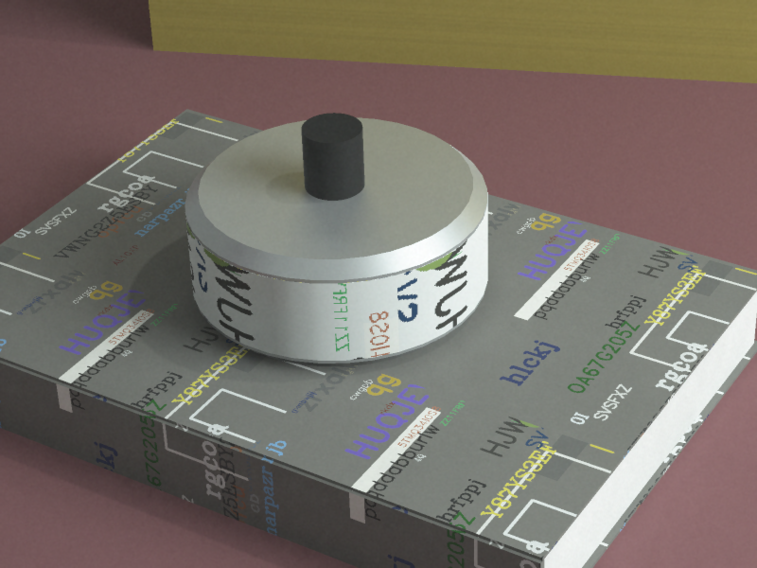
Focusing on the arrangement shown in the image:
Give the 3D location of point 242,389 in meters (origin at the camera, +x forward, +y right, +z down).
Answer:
(0.542, -0.037, 0.028)

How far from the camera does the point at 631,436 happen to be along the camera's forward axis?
520 millimetres

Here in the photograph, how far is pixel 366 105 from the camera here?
2.379ft

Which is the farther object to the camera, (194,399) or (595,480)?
(194,399)

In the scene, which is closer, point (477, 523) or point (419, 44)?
point (477, 523)

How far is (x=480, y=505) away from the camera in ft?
1.638

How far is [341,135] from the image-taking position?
0.547 m

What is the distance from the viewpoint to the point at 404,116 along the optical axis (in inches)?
28.24

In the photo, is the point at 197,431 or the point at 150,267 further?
the point at 150,267

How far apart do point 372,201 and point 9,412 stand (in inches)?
4.67

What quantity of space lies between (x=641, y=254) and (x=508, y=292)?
0.145 feet

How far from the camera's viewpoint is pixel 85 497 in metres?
0.546

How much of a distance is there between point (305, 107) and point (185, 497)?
0.220 m

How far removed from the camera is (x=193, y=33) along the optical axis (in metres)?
0.759

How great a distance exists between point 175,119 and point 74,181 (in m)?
0.045

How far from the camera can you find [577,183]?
0.676 m

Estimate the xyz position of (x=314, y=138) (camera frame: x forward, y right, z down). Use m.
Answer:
(0.546, -0.017, -0.040)
